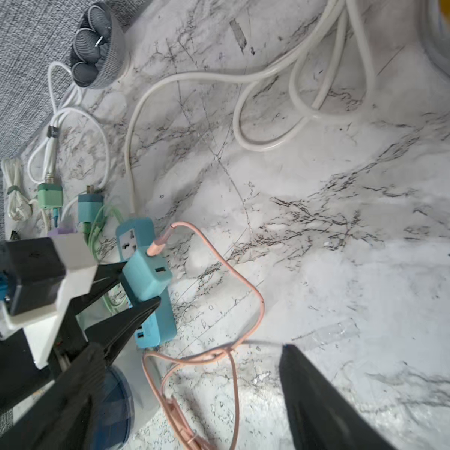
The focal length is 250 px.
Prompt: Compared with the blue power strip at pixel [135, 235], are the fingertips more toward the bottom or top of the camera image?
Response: bottom

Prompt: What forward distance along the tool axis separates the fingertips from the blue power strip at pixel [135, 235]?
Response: 23 centimeters

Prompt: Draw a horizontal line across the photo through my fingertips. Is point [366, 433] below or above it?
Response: below

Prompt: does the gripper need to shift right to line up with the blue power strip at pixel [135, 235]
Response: no

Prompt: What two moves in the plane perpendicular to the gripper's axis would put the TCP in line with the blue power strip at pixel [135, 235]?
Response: left 8 centimeters, down 8 centimeters

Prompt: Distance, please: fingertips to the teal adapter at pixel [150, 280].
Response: 16 centimeters

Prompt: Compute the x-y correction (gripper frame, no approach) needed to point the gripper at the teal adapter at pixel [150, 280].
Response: left 4 centimeters, down 7 centimeters

